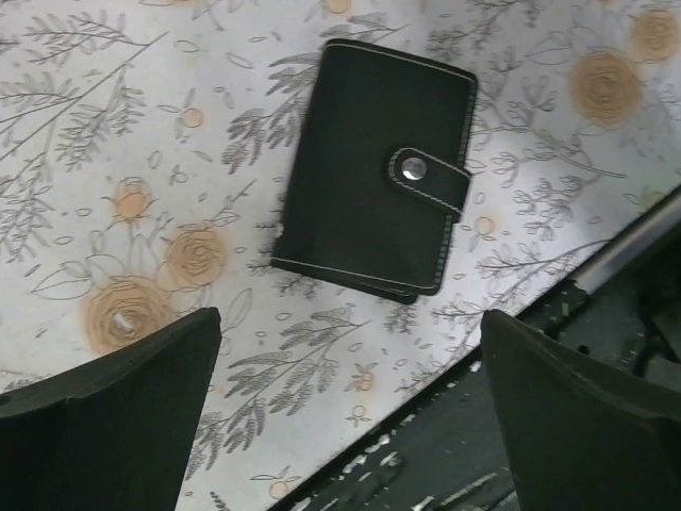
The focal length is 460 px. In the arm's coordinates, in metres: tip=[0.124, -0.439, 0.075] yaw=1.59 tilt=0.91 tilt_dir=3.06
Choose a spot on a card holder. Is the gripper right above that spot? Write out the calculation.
Card holder: at (379, 178)
Spot straight below the gripper: (334, 303)
Offset right in the image ≈ 0.017 m
Offset up in the image ≈ 0.057 m
Image right, in the arm's axes = (cos(yaw), sin(yaw)) = (cos(1.59), sin(1.59)) = (-0.019, 1.000)
Image up, in the arm's axes = (-sin(yaw), cos(yaw)) = (-1.000, -0.019)
Move = offset right * image right + offset up * image up = 0.017 * (-0.019, 1.000) + 0.057 * (-1.000, -0.019) = (-0.057, 0.016) m
New position = tip + move = (0.124, -0.439) + (-0.057, 0.016) = (0.067, -0.423) m
Distance to move = sqrt((-0.057)^2 + 0.016^2) = 0.059 m
Lined up (within 0.02 m)? 0.059 >= 0.02, so no
